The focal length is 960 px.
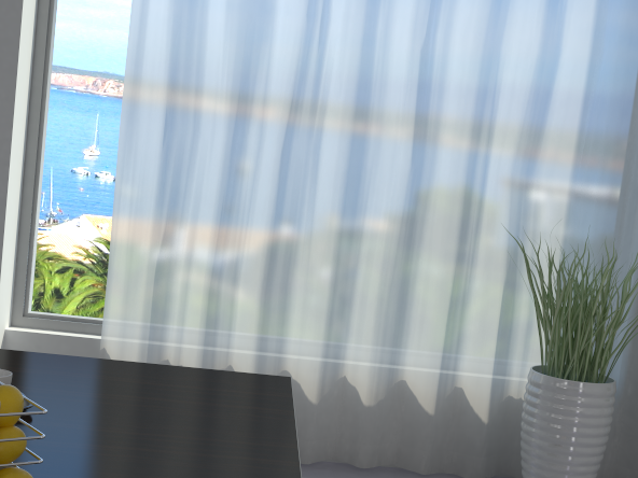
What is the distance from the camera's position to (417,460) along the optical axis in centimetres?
458

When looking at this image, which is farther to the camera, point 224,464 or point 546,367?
point 546,367

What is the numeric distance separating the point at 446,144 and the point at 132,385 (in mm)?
2752

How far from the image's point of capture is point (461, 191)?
14.8ft

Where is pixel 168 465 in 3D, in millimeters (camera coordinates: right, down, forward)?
(-246, 372, 1566)

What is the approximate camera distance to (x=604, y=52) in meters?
4.52

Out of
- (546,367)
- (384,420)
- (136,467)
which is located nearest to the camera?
(136,467)

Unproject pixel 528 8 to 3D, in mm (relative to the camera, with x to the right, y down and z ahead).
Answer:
(988, -1087, 4513)

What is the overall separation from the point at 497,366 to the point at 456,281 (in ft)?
1.51

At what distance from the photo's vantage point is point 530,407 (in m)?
4.09

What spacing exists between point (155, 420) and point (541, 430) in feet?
8.44

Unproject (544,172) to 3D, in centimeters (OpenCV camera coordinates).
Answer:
(109, -32, 459)

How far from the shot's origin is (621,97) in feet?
15.0

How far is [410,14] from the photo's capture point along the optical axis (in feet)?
14.7

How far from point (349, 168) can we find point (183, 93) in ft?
2.73

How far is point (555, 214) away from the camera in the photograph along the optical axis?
4576 mm

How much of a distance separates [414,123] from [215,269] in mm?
1154

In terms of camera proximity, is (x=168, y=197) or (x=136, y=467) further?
(x=168, y=197)

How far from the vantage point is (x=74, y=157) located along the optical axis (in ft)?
15.3

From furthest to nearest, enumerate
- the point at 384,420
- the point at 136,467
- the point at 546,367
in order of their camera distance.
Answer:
the point at 384,420
the point at 546,367
the point at 136,467

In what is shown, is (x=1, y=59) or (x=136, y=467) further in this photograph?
(x=1, y=59)

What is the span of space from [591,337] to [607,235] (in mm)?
799

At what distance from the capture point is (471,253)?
4600 millimetres
